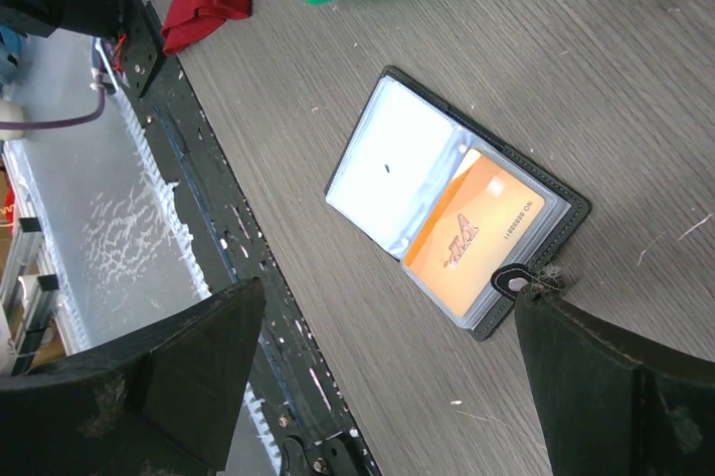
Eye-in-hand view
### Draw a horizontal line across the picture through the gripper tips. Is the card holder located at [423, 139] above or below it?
above

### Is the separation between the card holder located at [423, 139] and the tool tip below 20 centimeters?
yes

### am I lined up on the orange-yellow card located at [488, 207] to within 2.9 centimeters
no

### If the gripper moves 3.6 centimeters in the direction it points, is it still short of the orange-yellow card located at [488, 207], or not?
yes

